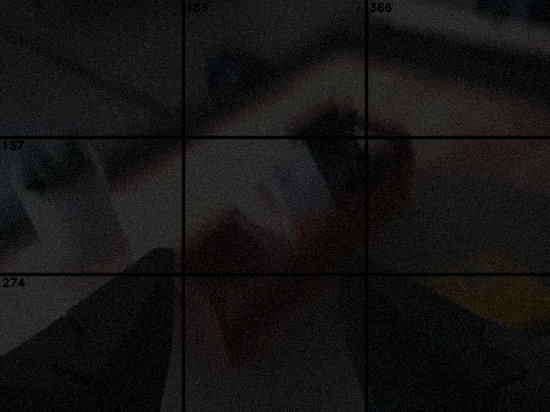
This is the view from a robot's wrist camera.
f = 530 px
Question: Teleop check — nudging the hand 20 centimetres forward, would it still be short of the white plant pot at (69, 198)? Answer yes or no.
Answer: Yes.

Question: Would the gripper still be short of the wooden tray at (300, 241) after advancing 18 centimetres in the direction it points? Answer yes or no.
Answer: Yes.

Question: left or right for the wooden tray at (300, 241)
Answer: Right.

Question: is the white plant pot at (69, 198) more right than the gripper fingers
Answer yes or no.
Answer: No.

